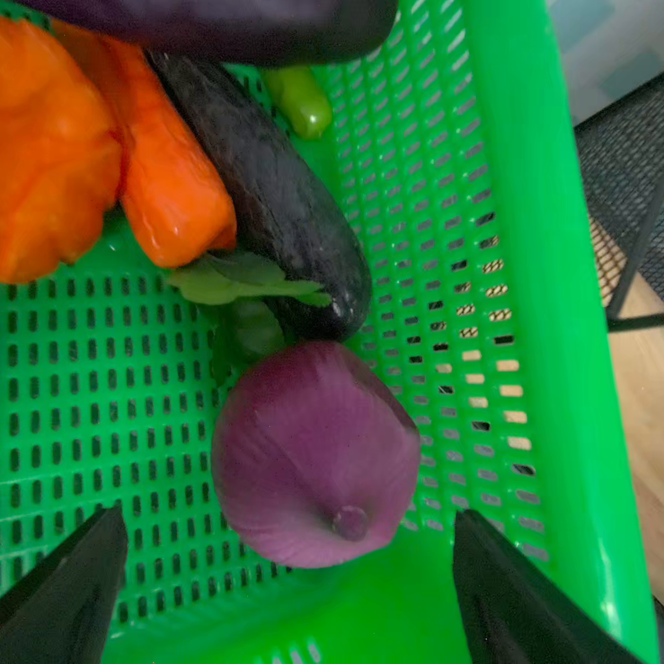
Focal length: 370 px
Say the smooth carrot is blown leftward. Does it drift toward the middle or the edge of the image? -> the edge
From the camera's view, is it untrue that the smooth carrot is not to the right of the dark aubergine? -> no
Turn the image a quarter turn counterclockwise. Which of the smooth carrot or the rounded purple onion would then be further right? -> the rounded purple onion
